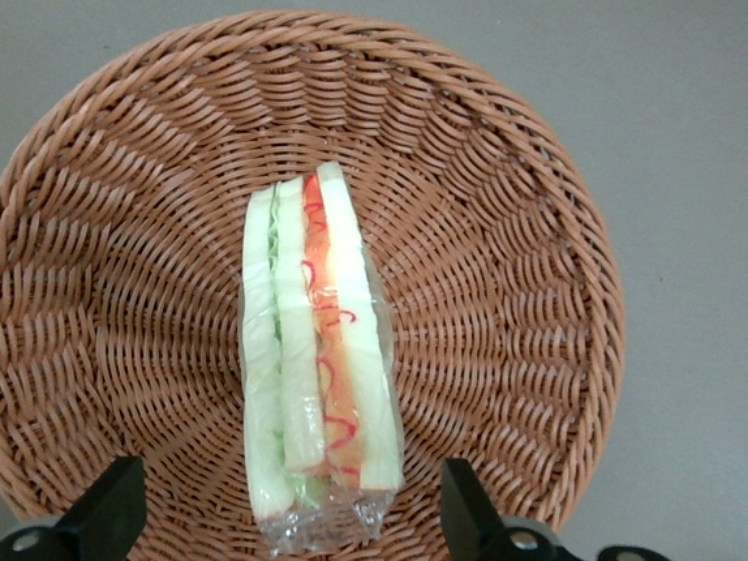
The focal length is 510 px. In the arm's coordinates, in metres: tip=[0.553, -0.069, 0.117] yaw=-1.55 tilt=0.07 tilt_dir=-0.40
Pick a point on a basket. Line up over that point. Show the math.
Basket: pixel (82, 285)
Spot straight below the gripper: (297, 466)
Gap right in the picture ≈ -0.112 m
Gap up in the picture ≈ 0.054 m
Picture right, in the arm's axes = (cos(yaw), sin(yaw)) = (cos(-1.55), sin(-1.55)) = (0.021, -1.000)
Picture up, in the arm's axes = (-sin(yaw), cos(yaw)) = (1.000, 0.021)
Move = gap right × picture right + gap up × picture up = -0.112 × (0.021, -1.000) + 0.054 × (1.000, 0.021) = (0.052, 0.113) m
New position = tip + move = (0.553, -0.069) + (0.052, 0.113) = (0.605, 0.044) m
Length of the move = √(0.052² + 0.113²) = 0.124 m
Lined up before moving (within 0.02 m)? 0.124 ≥ 0.02, so no
